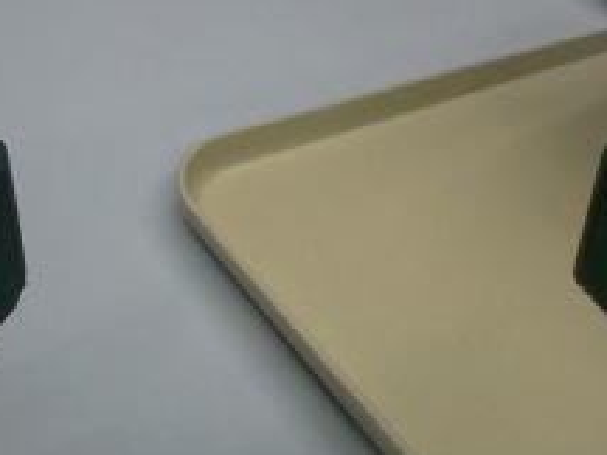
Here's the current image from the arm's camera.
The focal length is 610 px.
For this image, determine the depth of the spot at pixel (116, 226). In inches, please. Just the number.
8
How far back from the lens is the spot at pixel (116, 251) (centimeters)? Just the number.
20
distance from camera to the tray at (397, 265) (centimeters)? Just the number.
21
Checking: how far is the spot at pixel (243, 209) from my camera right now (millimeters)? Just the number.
225
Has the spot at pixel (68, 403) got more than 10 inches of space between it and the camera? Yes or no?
No.
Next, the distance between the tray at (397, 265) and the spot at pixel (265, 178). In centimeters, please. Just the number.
6
